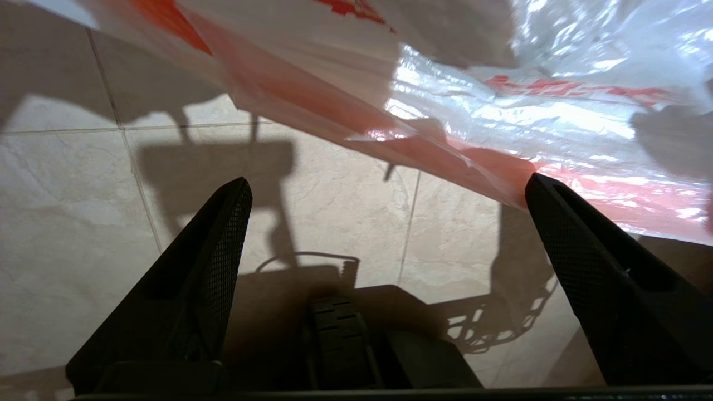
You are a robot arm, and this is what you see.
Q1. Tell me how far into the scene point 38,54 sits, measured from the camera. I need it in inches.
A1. Estimated at 11 in.

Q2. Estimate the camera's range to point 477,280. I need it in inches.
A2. It's 24 in away.

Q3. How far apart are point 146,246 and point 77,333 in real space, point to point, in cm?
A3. It's about 17 cm.

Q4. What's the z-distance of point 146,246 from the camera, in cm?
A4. I'd estimate 40 cm.

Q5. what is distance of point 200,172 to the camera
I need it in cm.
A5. 37 cm or so.

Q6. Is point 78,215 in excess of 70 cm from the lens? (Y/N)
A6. N

